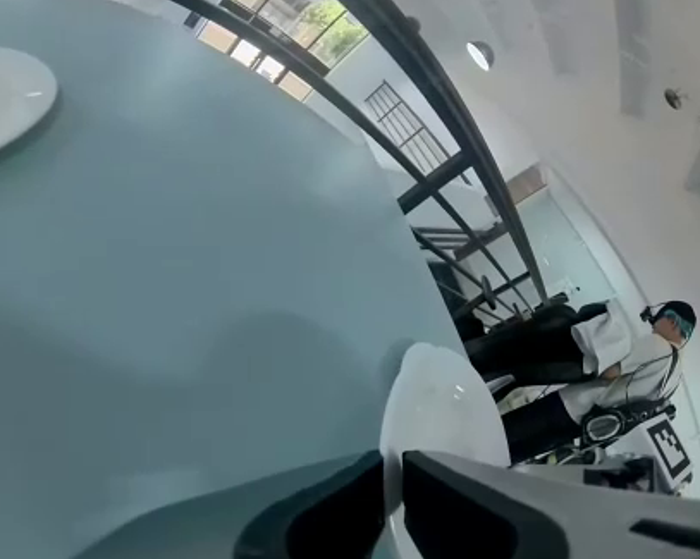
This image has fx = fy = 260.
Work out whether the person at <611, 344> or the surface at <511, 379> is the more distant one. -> surface at <511, 379>
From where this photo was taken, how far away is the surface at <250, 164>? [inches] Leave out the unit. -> 9.5
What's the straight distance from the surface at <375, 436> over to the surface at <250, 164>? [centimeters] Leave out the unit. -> 26.0
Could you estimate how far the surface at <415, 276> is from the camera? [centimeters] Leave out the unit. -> 39.1
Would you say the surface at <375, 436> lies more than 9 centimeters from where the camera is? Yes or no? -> Yes.
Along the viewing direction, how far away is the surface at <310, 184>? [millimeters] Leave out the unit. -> 305
